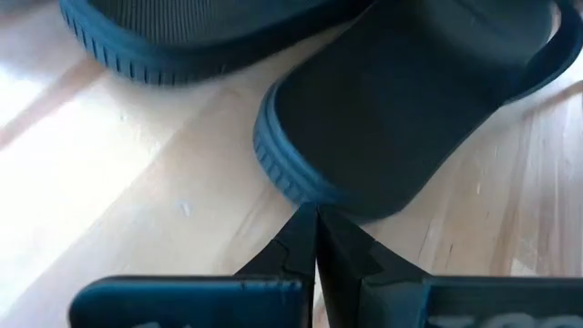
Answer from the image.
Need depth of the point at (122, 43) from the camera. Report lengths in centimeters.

11.1 centimeters.

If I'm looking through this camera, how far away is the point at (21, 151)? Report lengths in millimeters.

111 millimeters.

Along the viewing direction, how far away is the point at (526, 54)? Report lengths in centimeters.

18.8 centimeters.

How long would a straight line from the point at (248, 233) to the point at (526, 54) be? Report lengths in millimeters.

206 millimeters.

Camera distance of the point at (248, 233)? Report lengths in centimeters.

12.3 centimeters.

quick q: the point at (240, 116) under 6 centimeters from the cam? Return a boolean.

False

